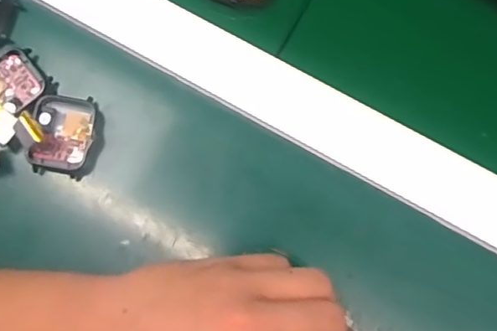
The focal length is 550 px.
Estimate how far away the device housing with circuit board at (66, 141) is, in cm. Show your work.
Edge pixels: (62, 95), (62, 173)
True size ~ 4.6 cm
Apparent size = 173 - 95 = 78 px
Distance = focal length * true size / apparent size = 550 * 4.6 / 78 = 32.4 cm
